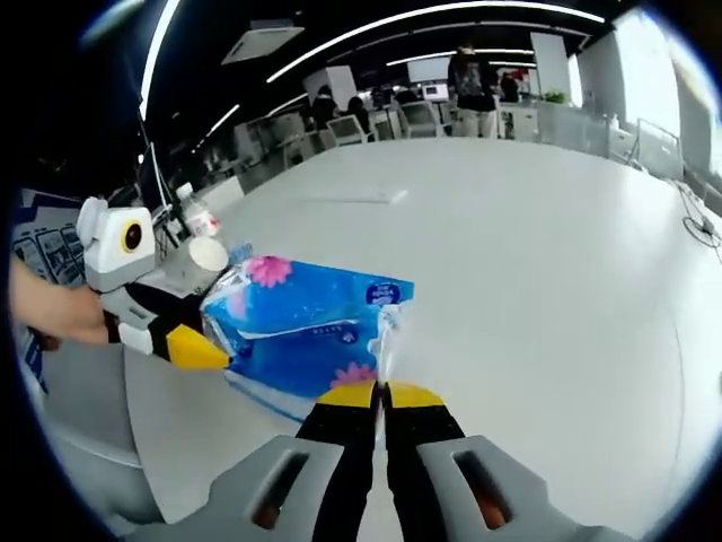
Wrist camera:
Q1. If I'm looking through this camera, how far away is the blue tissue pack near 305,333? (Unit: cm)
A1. 12.6 cm

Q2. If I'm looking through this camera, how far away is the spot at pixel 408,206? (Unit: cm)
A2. 38.2 cm

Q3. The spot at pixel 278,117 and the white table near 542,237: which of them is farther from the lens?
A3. the spot at pixel 278,117

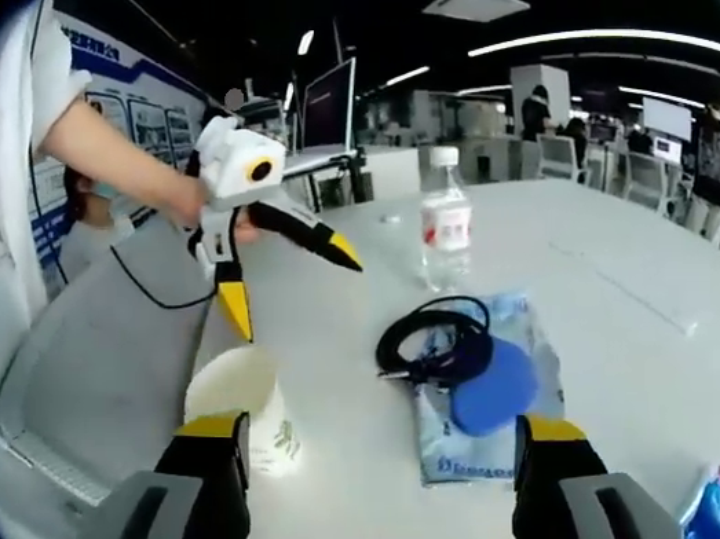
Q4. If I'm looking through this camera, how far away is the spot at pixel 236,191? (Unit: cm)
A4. 24.1 cm

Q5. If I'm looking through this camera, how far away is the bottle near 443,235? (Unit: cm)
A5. 31.6 cm

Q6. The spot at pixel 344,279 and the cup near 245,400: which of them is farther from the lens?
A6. the spot at pixel 344,279

